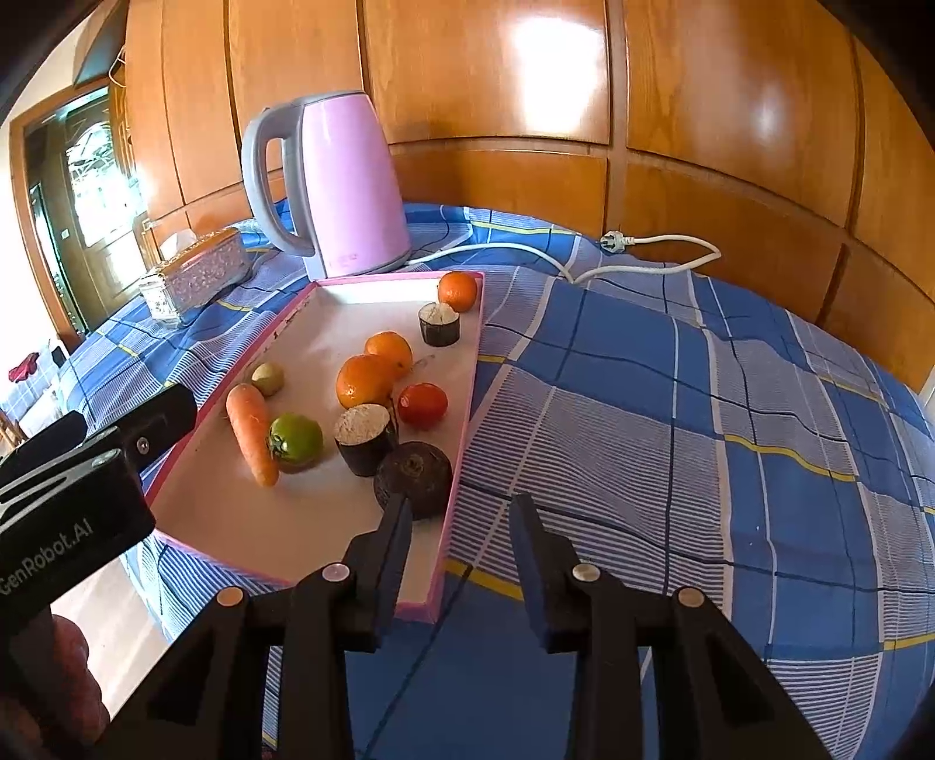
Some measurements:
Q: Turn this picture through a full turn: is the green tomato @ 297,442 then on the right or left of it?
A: left
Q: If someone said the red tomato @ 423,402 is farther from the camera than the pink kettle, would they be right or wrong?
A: wrong
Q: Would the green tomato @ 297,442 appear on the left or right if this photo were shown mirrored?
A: right
